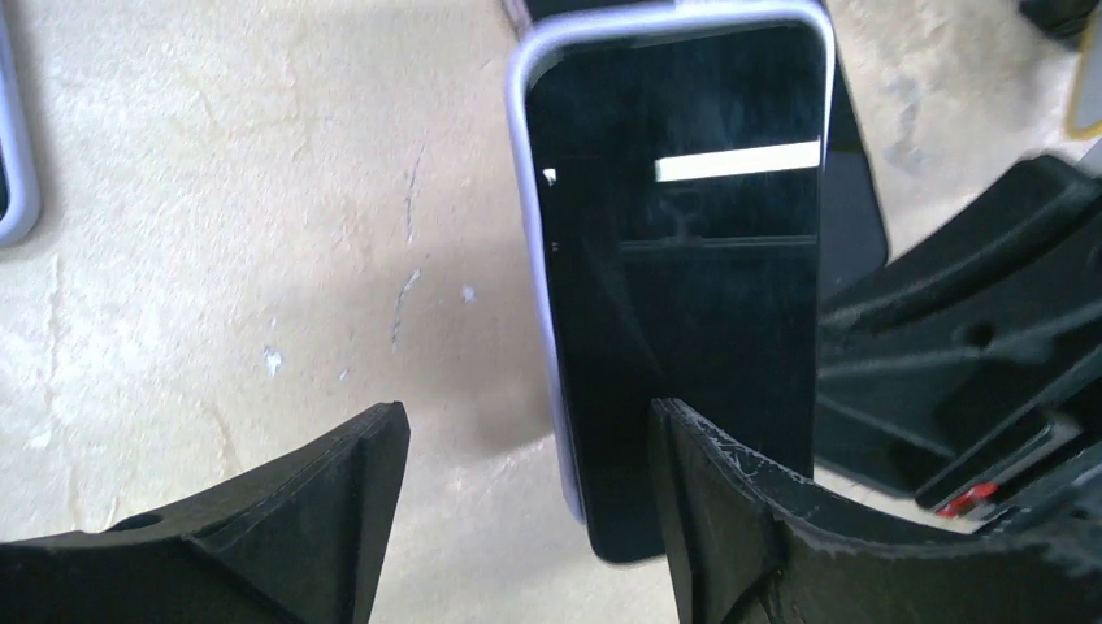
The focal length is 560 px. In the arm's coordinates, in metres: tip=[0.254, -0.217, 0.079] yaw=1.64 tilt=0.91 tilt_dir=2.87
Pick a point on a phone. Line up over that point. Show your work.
Phone: pixel (667, 98)
Spot straight below the gripper: (464, 383)
Offset right in the image ≈ 0.017 m
Offset up in the image ≈ 0.072 m
Image right, in the arm's axes = (cos(yaw), sin(yaw)) = (cos(1.64), sin(1.64)) = (-0.069, 0.998)
Image up, in the arm's axes = (-sin(yaw), cos(yaw)) = (-0.998, -0.069)
Move = offset right × image right + offset up × image up = 0.017 × (-0.069, 0.998) + 0.072 × (-0.998, -0.069) = (-0.073, 0.012) m
Target = tip + move = (0.254, -0.217) + (-0.073, 0.012) = (0.181, -0.205) m
Distance to move = √((-0.073)² + 0.012²) = 0.074 m
Already lined up (within 0.02 m)? 0.074 ≥ 0.02, so no
